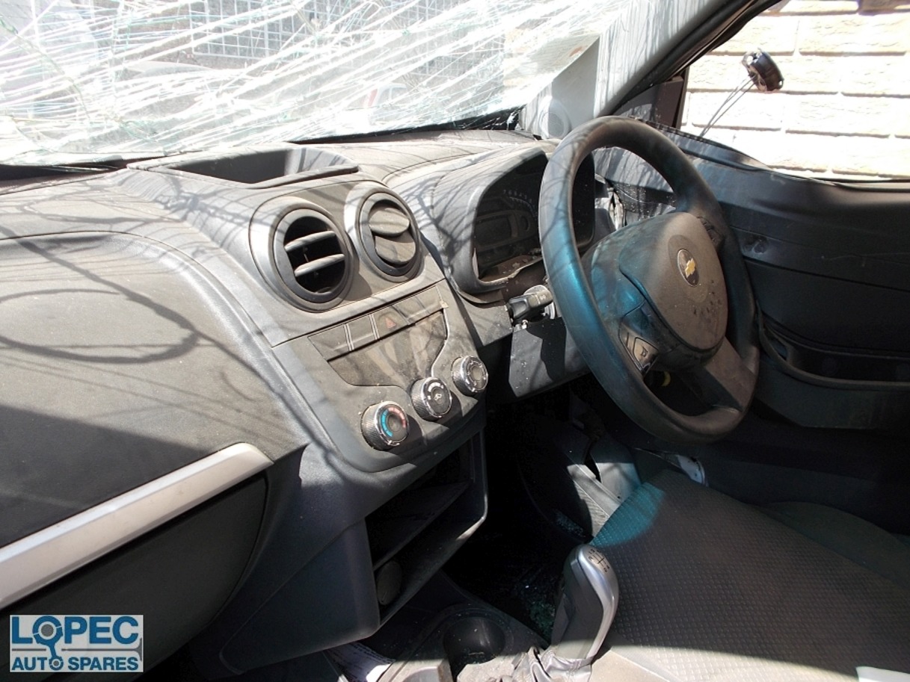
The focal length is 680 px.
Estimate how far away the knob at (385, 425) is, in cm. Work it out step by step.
Edge pixels: (385, 401), (385, 450)
Real size ≈ 3.9 cm
Size in pixels = 450 - 401 = 49 px
Depth = focal length · real size / size in pixels = 680 · 3.9 / 49 = 54.1 cm
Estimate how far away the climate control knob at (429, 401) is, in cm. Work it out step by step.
Edge pixels: (432, 377), (432, 420)
Real size ≈ 3.8 cm
Size in pixels = 420 - 377 = 43 px
Depth = focal length · real size / size in pixels = 680 · 3.8 / 43 = 60.1 cm
